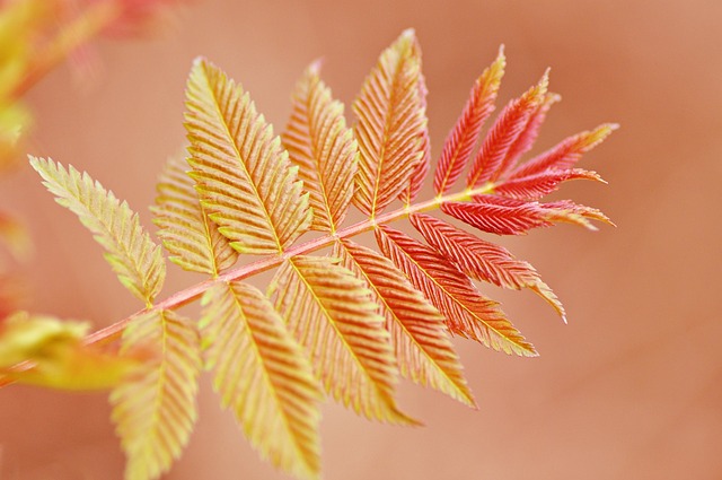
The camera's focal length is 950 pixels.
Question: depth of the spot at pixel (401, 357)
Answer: 16.5 cm

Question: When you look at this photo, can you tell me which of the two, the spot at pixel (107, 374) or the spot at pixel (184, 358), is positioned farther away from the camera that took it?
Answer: the spot at pixel (184, 358)

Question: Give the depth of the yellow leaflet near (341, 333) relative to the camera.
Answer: 16.2 cm

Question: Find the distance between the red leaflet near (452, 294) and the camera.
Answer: 17.4 cm

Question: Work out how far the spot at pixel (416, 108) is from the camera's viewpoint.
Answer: 17.8 cm

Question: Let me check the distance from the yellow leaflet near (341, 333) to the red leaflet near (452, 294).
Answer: 2.4 cm

